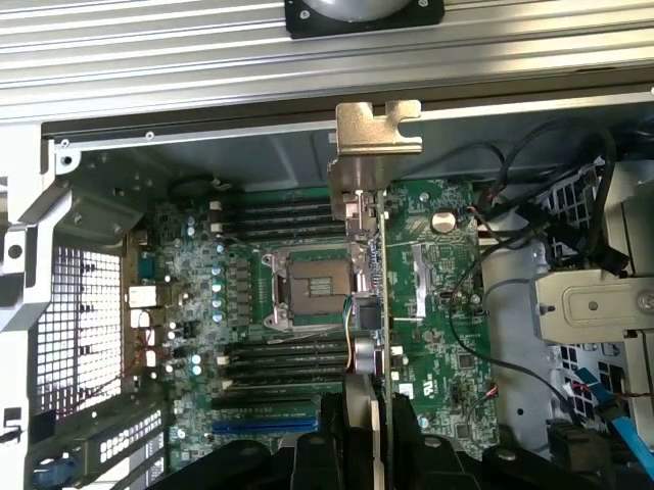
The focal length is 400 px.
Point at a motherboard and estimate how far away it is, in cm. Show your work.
Pixel: (258, 275)
Edge pixels: (164, 334), (447, 318)
Span in the image = sqrt((447 - 164)**2 + (334 - 318)**2) = 283 px
Physical span ~ 24.8 cm
Distance = focal length * physical span / span in the image = 400 * 24.8 / 283 = 35.1 cm
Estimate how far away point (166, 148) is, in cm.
23.6
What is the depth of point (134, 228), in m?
0.353
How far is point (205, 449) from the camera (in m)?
0.350
